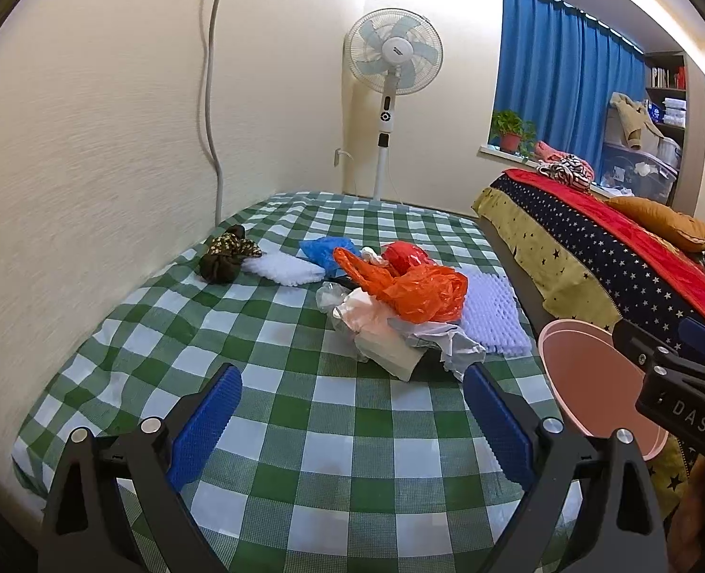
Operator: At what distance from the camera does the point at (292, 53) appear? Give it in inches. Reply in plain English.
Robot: Estimated at 21.0 inches.
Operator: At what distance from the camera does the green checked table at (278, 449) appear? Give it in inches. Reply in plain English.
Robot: Estimated at 6.7 inches.
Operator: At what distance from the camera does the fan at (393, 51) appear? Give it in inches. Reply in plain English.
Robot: Estimated at 36.2 inches.
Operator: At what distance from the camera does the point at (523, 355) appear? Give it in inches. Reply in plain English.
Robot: Estimated at 10.1 inches.
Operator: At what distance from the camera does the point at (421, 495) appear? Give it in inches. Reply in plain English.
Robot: Estimated at 5.8 inches.
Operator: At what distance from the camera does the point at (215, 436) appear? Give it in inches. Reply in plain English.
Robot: Estimated at 3.2 inches.
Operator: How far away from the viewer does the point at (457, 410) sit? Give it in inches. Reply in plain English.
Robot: I'd say 8.2 inches.
